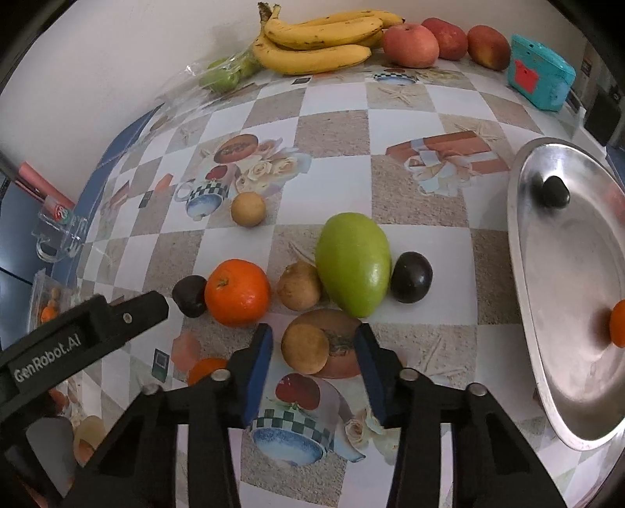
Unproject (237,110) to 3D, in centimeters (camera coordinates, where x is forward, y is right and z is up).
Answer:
(24.4, -9.3, 20.0)

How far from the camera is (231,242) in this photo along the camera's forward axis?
0.175m

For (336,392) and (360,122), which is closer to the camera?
(336,392)

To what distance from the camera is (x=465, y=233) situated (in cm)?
13.0

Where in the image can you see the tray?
[524,235]

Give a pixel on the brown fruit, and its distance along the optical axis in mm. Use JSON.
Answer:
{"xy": [305, 348], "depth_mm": 116}

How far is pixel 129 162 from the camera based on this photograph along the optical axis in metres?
0.295

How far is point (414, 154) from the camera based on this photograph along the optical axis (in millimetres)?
157

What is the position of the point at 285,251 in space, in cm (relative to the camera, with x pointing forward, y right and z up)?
(16.0, -1.7, 1.2)

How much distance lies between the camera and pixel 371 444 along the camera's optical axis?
104 millimetres

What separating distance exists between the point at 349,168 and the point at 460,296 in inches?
4.67

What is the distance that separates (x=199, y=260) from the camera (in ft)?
0.584

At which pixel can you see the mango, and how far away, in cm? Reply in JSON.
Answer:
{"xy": [354, 264], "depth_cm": 11.1}

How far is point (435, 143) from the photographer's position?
15.5 cm

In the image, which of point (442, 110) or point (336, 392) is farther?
point (442, 110)

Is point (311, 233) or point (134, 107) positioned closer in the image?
point (311, 233)

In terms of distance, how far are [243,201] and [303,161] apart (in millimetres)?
63

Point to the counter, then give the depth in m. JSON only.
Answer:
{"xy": [336, 133], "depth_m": 0.183}

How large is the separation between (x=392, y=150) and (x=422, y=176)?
0.033 metres

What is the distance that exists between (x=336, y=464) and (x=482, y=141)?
0.859ft

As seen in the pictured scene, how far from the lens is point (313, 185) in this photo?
17.2 centimetres
